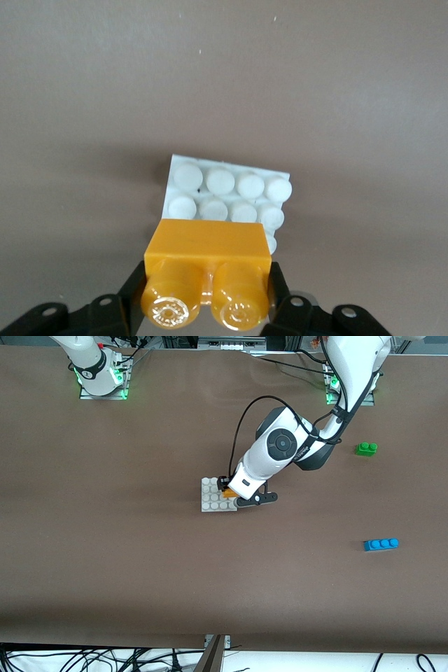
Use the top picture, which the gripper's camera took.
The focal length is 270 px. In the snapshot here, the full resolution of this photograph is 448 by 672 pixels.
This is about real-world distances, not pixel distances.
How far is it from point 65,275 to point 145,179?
0.408ft

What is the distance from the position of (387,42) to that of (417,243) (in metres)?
0.280

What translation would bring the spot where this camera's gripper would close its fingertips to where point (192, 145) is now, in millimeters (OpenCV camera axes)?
(-23, -87, 101)

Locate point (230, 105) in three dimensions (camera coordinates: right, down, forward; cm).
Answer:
(0.4, -6.4, 26.4)

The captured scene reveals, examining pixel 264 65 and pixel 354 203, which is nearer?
pixel 264 65

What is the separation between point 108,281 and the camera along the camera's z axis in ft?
0.917

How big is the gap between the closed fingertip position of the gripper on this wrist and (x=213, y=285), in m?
0.035

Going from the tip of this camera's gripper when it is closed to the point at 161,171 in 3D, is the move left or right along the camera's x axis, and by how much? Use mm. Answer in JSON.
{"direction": "left", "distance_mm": 52}

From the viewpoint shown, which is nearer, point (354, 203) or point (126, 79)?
point (126, 79)

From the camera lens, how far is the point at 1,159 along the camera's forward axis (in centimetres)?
22.5

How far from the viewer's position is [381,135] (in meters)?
0.319

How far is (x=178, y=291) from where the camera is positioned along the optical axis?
0.380 feet

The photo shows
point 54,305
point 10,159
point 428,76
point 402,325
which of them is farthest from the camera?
point 402,325

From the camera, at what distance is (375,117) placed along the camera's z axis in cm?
31.0

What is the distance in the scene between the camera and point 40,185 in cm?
23.8

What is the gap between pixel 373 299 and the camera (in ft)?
1.283

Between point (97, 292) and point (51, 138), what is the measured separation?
164mm

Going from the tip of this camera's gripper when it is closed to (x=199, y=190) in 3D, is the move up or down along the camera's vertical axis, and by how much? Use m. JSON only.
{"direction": "up", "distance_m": 0.043}

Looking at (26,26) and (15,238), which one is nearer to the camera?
(26,26)

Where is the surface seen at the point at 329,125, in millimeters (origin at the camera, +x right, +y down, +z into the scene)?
(115, -51, 298)

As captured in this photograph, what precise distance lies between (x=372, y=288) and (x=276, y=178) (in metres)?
0.249

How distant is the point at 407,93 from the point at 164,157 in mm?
287

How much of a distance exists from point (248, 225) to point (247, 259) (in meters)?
0.030

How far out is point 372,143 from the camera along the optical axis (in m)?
0.319

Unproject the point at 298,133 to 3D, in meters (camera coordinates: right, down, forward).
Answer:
(0.078, -0.040, 0.291)

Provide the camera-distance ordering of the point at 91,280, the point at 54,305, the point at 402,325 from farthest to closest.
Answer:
the point at 402,325
the point at 91,280
the point at 54,305

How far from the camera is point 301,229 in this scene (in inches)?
12.79
